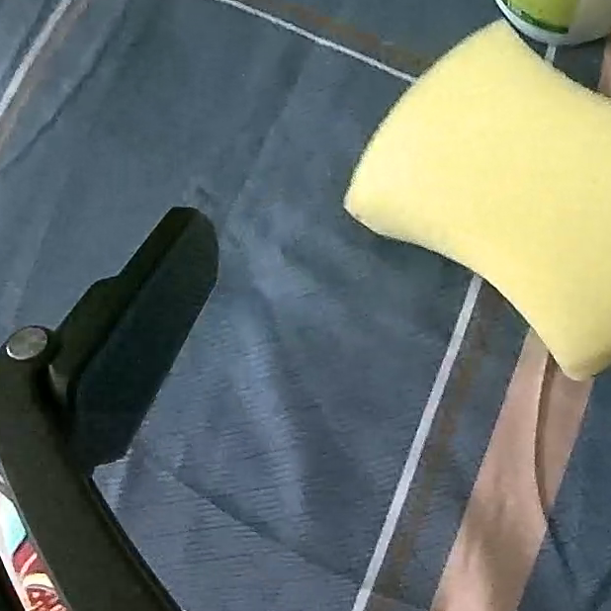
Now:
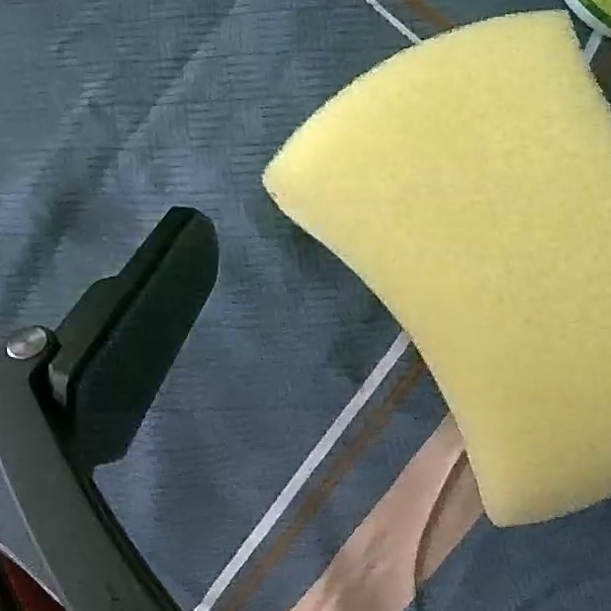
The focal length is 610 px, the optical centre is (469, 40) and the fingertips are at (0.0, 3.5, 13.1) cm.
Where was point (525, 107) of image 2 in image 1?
[505, 91]
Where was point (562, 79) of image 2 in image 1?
[525, 66]
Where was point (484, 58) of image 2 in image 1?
[463, 70]
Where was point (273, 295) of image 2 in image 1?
[365, 288]
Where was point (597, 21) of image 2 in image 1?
[544, 32]
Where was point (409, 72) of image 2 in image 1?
[416, 98]
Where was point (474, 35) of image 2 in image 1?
[451, 58]
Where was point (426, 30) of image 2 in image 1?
[427, 75]
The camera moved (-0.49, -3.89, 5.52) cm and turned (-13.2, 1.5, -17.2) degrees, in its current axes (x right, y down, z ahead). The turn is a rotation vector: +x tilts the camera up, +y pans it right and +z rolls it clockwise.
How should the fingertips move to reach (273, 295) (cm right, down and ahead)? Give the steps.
In image 1: (365, 288)
Lens distortion: large, but it mostly cancels out here
Corrected for the turn = (365, 288) rotated by (13.2, -1.5, 17.2) degrees = (310, 98)
Shift in y = 98 - 295 = -197 px
Pixels from centre = 98 - 40 = 58 px
Depth = (focal length · move down - pixels from centre · move ahead) / shift = (610 · (-3.89) - 58 · 5.52) / (-197) = (-2372.9 - 320.16) / (-197) = -2693.06 / (-197) = 13.7 cm
Right of the camera ≈ -4.9 cm
Down from the camera ≈ 6.3 cm
Offset = (right, down, depth) - fingertips = (-4.9, 6.3, 13.7) - (0.0, 3.5, 13.1) = (-4.9, 2.8, 0.6) cm
Between the fingers? no
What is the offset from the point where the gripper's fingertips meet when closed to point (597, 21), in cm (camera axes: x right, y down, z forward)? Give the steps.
In image 1: (544, 32)
Lens distortion: small
Corrected for the turn = (544, 32) rotated by (13.2, -1.5, 17.2) degrees = (550, -88)
Shift in y = -88 - 21 = -109 px
Pixels from centre = -88 - 40 = -128 px
Depth = (focal length · move down - pixels from centre · move ahead) / shift = (610 · (-3.89) - (-128) · 5.52) / (-109) = (-2372.9 - (-706.56)) / (-109) = -1666.34 / (-109) = 15.3 cm
Right of the camera = (x - centre x) · depth / focal length = (597 - 469) · 15.3 / 610 = 3.2 cm
Down from the camera = (y - centre y) · depth / focal length = (21 - 40) · 15.3 / 610 = -0.5 cm
Offset = (right, down, depth) - fingertips = (3.2, -0.5, 15.3) - (0.0, 3.5, 13.1) = (3.2, -4.0, 2.2) cm
Between the fingers? no
